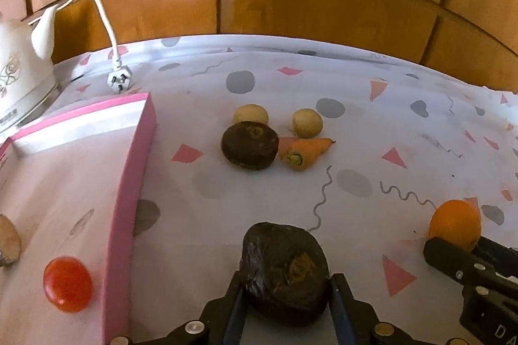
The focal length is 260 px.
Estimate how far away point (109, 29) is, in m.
0.188
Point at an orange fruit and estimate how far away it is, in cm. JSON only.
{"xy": [456, 220], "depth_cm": 14.1}
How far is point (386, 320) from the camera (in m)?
0.124
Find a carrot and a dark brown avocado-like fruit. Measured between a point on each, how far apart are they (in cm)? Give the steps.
Carrot: pixel (302, 154), depth ≈ 18.2 cm
Dark brown avocado-like fruit: pixel (284, 270), depth ≈ 10.6 cm
Gap in the image plane ≈ 6.6 cm
Depth gap = 18.2 − 10.6 = 7.6 cm
Straight-line distance = √(gap in the image plane² + depth gap²) = √(6.6² + 7.6²) = 10.1 cm
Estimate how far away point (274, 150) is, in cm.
18.0
